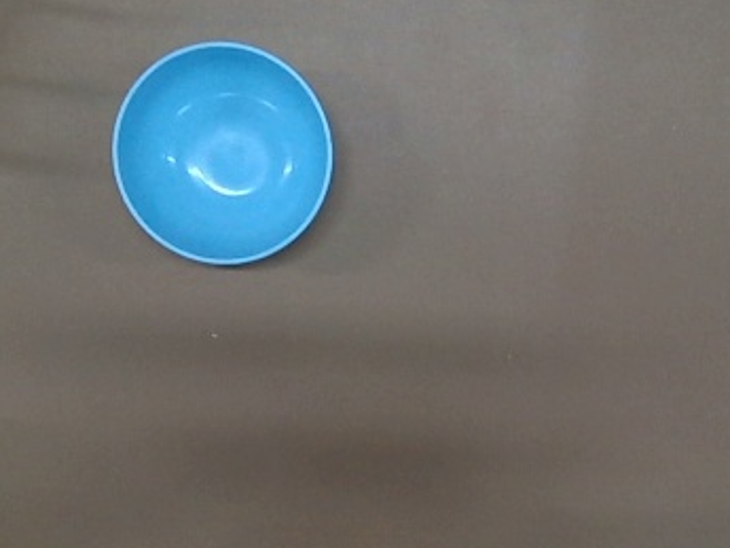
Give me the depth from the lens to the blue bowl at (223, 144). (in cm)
54
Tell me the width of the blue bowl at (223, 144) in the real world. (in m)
0.13
